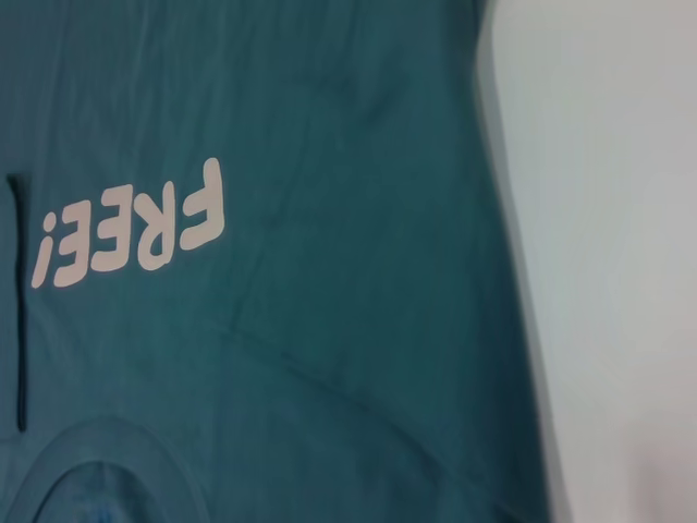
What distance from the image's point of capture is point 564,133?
0.256 metres

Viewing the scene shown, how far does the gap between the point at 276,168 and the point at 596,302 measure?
0.173m

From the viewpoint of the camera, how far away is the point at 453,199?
0.898 feet

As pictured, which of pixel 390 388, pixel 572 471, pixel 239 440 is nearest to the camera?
pixel 572 471

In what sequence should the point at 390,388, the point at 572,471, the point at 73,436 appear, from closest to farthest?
the point at 572,471 < the point at 390,388 < the point at 73,436

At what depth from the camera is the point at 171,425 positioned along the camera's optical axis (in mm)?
342

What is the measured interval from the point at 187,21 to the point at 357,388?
26.0cm

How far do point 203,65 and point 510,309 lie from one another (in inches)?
9.55

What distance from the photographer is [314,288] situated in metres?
0.307

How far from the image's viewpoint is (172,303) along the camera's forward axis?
36.1 centimetres

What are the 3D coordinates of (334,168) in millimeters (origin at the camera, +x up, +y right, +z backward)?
(46, -10, -314)

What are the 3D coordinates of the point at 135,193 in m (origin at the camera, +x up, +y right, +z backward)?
(0.043, -0.133, -0.402)

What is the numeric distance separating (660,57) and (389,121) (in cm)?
11.3

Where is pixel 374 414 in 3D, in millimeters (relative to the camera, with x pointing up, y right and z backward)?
(-63, 8, -274)

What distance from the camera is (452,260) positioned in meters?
0.268

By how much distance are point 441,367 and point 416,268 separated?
0.043 meters

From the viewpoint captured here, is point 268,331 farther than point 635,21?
Yes

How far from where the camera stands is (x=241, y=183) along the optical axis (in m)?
0.350

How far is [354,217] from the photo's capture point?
30.2cm

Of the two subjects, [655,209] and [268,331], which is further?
[268,331]

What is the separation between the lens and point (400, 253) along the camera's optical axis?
0.283m

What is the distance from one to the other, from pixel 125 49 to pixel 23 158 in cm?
12.1
